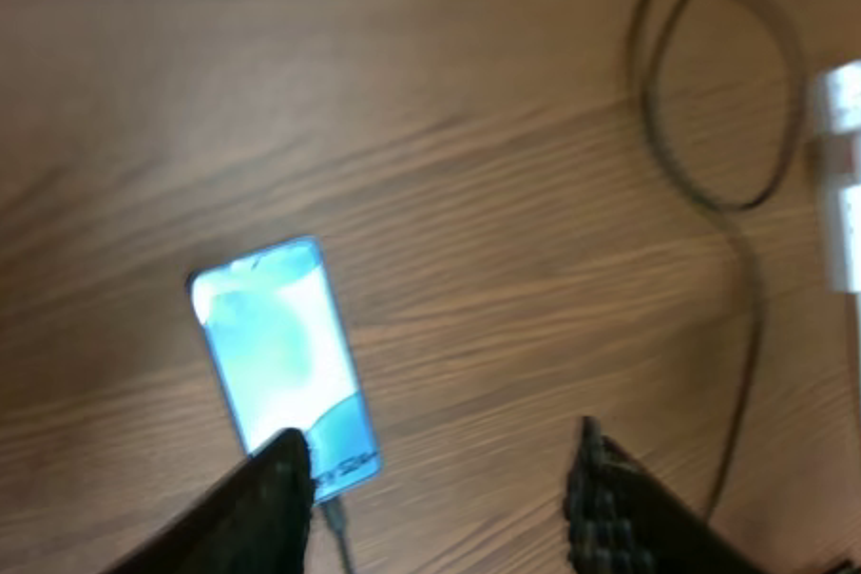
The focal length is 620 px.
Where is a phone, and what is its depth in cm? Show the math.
Pixel: (261, 297)
Edges: (249, 255), (329, 497)
Span in the image = sqrt((329 - 249)**2 + (497 - 255)**2) = 255 px
True span ~ 15.8 cm
Depth = focal length * true span / span in the image = 620 * 15.8 / 255 = 38.4 cm
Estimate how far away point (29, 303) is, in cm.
31.8
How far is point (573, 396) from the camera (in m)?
0.47
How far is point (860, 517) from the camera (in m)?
0.63
